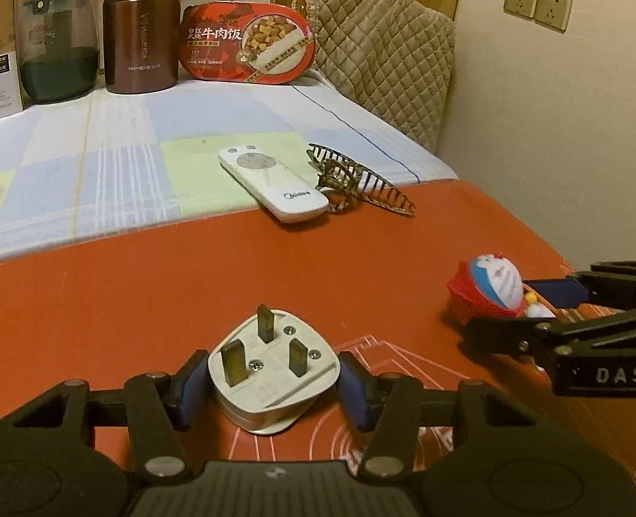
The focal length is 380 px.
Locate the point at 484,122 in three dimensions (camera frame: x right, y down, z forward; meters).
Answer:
(0.420, -0.335, 0.824)

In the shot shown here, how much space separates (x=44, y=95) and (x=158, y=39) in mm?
180

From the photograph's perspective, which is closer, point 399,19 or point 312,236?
point 312,236

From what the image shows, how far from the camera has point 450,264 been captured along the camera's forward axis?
26.1cm

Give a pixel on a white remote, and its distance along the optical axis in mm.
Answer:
[272, 185], 265 mm

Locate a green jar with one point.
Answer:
(57,46)

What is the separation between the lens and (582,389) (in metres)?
0.113

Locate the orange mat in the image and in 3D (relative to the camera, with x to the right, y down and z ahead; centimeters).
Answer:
(84, 310), at (-12.5, 2.8, 17.3)

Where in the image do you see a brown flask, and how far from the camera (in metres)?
[142,26], 0.390 metres

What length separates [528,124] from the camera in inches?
28.47

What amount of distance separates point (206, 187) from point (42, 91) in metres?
0.353

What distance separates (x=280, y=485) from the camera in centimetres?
5.5

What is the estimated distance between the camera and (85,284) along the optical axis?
186 mm

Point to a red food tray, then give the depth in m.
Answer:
(248,44), 0.491 m

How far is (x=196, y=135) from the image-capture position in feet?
1.157

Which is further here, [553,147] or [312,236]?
[553,147]

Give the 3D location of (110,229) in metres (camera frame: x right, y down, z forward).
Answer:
(-0.139, -0.020, 0.224)

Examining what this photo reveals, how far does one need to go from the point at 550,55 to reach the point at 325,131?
0.627 meters

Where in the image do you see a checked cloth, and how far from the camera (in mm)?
(124, 160), 297 mm

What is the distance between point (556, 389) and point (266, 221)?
8.17 inches

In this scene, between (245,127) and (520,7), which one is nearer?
(245,127)

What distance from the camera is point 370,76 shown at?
69.0 cm

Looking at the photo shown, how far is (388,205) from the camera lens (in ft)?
0.998
